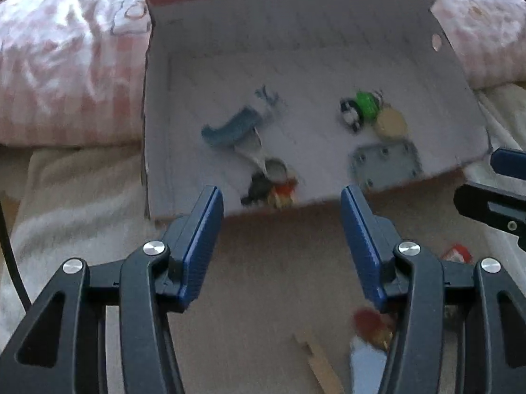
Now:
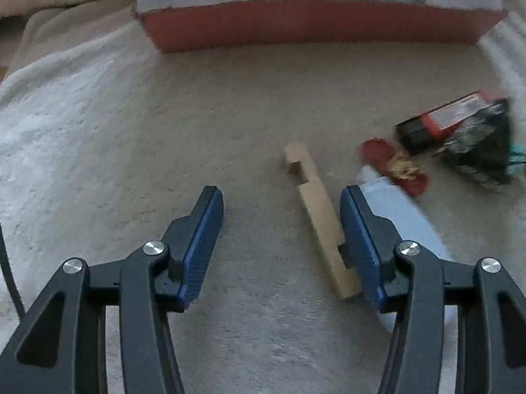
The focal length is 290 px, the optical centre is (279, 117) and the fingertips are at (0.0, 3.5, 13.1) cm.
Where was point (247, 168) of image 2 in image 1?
[265, 347]
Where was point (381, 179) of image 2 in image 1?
[369, 345]
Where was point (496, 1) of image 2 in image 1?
[483, 141]
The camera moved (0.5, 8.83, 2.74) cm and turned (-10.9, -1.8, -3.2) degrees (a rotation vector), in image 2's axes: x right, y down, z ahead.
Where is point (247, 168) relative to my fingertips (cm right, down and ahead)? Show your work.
Match in image 1: (265, 347)
Lens distortion: too large to triangulate
Estimated depth ≈ 14.1 cm
Right of the camera = (x - centre x) · depth / focal length = (247 - 279) · 14.1 / 290 = -1.6 cm
Down from the camera = (y - centre y) · depth / focal length = (168 - 117) · 14.1 / 290 = 2.5 cm
From the fingertips = (right, down, depth) - fingertips = (-1.6, 2.5, 14.1) - (0.0, 3.5, 13.1) = (-1.6, -1.0, 1.0) cm
Is that point where the fingertips would close? maybe
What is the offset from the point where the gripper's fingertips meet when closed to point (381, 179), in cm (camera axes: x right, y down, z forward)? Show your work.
Match in image 1: (369, 345)
Lens distortion: too large to triangulate
Estimated depth ≈ 12.5 cm
Right of the camera ≈ 4.7 cm
Down from the camera ≈ 2.8 cm
From the fingertips = (right, down, depth) - fingertips = (4.7, 2.8, 12.5) - (0.0, 3.5, 13.1) = (4.7, -0.7, -0.6) cm
Is that point where the fingertips would close? maybe
